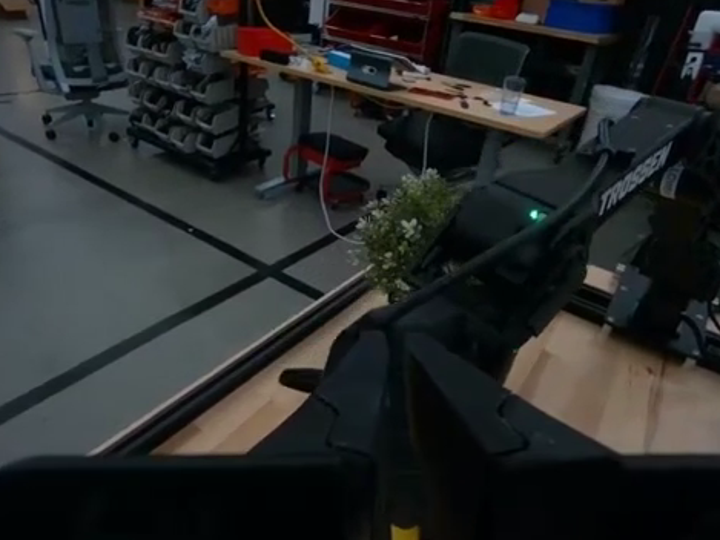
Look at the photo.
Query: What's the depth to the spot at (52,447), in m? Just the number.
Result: 1.5
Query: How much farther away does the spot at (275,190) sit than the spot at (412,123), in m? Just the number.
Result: 0.6
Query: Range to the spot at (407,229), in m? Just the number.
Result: 0.5
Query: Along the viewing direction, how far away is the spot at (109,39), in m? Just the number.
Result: 3.9
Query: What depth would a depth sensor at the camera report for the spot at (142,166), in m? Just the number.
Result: 3.4
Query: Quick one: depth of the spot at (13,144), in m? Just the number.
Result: 3.5
